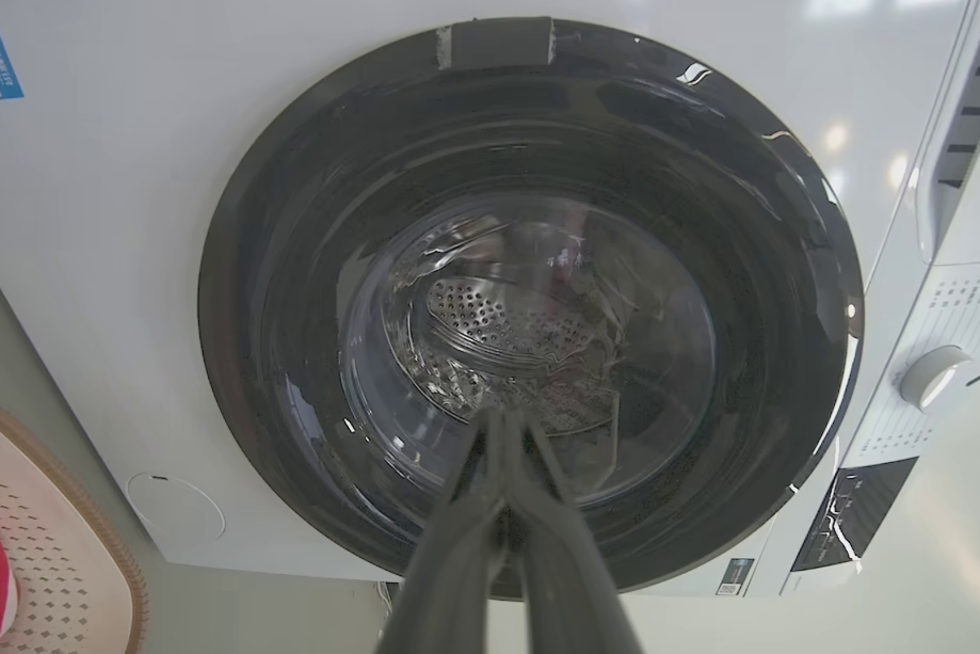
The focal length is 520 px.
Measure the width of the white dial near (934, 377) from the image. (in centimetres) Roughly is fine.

5cm

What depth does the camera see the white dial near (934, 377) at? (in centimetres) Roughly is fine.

35cm

